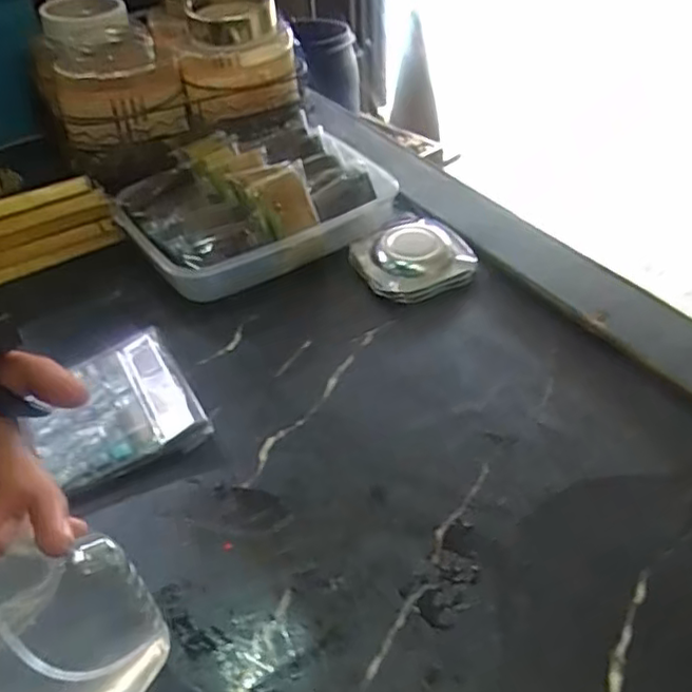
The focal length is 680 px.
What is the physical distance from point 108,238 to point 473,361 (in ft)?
1.360

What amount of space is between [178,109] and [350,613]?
1.820 ft

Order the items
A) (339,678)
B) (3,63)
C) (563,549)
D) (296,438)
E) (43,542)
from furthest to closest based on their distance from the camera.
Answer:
(3,63), (296,438), (563,549), (339,678), (43,542)

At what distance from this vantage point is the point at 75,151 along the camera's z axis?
0.731 meters

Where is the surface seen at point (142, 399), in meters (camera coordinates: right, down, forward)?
(-0.161, 0.042, 0.537)

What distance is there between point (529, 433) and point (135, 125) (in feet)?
1.682

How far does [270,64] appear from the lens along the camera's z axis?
30.42 inches

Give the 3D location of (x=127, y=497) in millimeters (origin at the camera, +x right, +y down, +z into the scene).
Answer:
(-162, 112, 501)

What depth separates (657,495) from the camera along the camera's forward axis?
19.46 inches

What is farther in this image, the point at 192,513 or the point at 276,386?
the point at 276,386

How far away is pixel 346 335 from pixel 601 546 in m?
0.276

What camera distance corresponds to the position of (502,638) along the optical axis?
1.381ft

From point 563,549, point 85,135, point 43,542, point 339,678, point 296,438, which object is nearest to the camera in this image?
point 43,542

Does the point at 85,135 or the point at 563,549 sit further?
the point at 85,135

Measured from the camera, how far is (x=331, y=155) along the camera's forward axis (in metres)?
0.768

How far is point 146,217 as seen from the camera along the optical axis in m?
0.687

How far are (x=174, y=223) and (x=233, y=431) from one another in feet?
0.813

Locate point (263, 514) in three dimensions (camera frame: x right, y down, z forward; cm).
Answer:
(-6.0, 12.1, 48.7)

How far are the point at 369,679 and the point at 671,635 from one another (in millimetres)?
190

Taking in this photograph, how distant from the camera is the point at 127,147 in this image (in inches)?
28.56

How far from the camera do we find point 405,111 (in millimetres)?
2822

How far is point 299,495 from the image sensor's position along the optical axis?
49.7 centimetres

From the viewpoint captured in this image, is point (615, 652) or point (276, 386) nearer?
point (615, 652)
